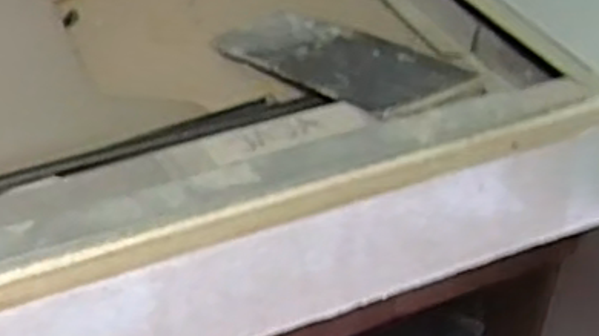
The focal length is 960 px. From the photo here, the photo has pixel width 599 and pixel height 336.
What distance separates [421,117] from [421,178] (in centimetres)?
4.8

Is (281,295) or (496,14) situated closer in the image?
(281,295)

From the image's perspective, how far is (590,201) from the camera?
546 millimetres

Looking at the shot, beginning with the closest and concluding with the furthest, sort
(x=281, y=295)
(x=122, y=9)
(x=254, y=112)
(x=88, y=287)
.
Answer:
(x=88, y=287), (x=281, y=295), (x=254, y=112), (x=122, y=9)

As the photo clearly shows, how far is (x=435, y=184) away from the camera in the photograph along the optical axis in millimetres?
497

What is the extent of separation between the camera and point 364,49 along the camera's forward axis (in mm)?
631

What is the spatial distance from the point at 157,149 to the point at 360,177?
130 millimetres

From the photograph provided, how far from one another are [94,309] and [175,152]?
130mm

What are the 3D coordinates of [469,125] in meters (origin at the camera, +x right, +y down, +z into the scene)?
(0.091, -0.023, 0.526)

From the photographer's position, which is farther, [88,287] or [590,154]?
[590,154]

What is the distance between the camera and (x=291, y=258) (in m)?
0.483

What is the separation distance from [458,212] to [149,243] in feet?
0.546

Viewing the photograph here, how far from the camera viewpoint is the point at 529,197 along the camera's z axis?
530mm

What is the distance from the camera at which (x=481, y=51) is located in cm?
66.1

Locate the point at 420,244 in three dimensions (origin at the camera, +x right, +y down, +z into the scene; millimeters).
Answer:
(64, 41, 523)

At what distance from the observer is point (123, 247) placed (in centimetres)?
45.6

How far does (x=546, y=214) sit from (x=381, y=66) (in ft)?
0.452

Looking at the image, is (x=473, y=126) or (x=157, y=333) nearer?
(x=157, y=333)

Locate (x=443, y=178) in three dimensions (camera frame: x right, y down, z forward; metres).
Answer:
(0.073, 0.005, 0.496)

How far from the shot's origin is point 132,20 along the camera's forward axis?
2.292 feet

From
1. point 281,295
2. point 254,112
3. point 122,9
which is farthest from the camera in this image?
point 122,9

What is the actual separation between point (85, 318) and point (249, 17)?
331 millimetres

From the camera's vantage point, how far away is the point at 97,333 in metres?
0.454
